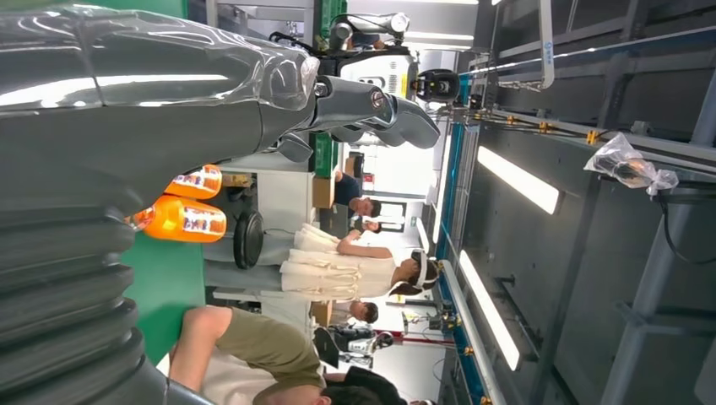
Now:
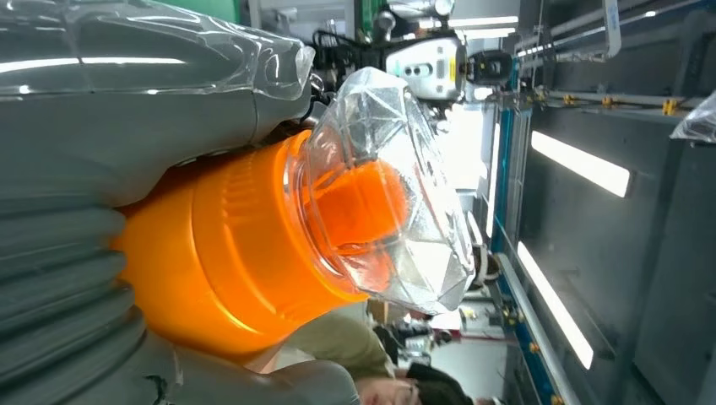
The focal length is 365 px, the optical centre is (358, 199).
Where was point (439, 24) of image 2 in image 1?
[394, 39]
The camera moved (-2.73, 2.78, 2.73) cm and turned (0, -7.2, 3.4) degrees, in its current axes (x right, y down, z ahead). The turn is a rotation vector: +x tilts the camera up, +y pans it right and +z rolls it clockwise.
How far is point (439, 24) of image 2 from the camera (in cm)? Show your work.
In image 1: (394, 39)
Lens distortion: small
Corrected for the turn = (394, 39) rotated by (0, 7.2, -3.4) degrees = (431, 33)
Parallax in y = 33 - 24 = 9 px, too small to triangulate
Depth by eye ≈ 146.2 cm
